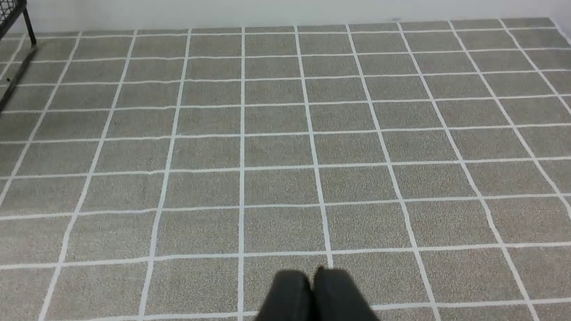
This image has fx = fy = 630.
Q: Give me the depth of the point at [513, 233].
A: Approx. 36.0 cm
Q: Give me the depth of the point at [513, 12].
A: Approx. 58.5 cm
Q: Give me the depth of the point at [240, 54].
A: Approx. 53.7 cm
Q: Give me the depth of the point at [267, 168].
A: Approx. 40.6 cm
Q: Give me the depth of the point at [19, 92].
A: Approx. 48.9 cm
Q: Give me the depth of the point at [428, 81].
A: Approx. 50.2 cm
